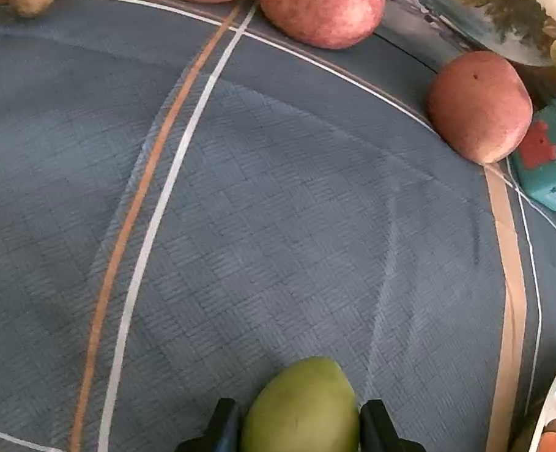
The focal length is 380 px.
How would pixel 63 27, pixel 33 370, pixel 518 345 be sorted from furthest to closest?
pixel 518 345
pixel 63 27
pixel 33 370

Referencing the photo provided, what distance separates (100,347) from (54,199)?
2.31 inches

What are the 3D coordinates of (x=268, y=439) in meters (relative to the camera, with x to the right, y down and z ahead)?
(-0.003, 0.060, 0.094)

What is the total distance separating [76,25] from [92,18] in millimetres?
11

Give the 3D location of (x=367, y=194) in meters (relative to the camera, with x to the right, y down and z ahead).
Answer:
(0.044, -0.017, 0.183)

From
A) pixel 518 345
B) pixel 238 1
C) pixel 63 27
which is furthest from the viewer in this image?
pixel 238 1

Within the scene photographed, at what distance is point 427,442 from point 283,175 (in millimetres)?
141

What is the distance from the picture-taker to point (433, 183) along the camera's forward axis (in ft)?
0.689

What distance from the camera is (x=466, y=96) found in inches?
8.25

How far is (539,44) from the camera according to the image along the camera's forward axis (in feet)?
0.784

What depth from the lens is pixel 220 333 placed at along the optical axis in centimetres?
12.9

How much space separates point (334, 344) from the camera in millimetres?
145

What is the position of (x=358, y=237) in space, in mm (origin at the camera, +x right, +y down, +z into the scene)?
(37, 5, 170)

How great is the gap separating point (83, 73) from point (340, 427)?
0.592 ft

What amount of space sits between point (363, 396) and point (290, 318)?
0.046 metres

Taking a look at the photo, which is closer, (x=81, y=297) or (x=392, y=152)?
(x=81, y=297)

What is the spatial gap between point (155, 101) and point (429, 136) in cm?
17.0

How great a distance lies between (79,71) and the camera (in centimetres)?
15.0

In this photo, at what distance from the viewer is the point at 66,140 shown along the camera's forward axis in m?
0.135

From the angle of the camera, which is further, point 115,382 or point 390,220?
point 390,220

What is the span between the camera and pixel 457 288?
184 millimetres

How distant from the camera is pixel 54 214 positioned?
0.401ft

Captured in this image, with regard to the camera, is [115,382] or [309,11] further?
[309,11]
